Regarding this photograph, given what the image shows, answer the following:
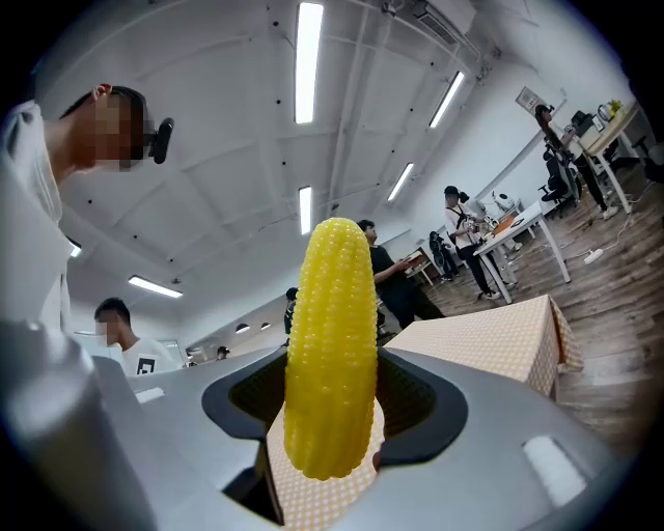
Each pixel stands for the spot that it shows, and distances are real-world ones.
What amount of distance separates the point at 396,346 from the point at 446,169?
4574 mm

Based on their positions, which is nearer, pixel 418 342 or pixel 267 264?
pixel 418 342

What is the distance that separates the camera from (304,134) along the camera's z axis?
2058mm

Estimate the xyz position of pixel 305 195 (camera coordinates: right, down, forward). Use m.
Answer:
(-0.406, -1.130, 2.274)

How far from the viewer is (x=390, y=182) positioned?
395.0cm

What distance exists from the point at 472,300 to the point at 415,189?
368.7cm

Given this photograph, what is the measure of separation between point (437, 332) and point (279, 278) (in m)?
3.795

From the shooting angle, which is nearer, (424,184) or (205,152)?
(205,152)

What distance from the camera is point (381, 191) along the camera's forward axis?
4180 millimetres

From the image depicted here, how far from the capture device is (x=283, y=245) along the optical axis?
4234mm

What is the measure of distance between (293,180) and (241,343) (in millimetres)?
5769

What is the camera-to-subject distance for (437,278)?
487.8cm

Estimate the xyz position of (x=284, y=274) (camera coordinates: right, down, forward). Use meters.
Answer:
(-1.230, 0.154, 3.998)

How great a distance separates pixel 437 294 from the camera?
142.76 inches

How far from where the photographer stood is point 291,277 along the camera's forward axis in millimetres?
4006

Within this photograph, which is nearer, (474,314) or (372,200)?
(474,314)

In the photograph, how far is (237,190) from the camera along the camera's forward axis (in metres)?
2.379

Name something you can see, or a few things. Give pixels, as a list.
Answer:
- yellow corn cob [333,353]
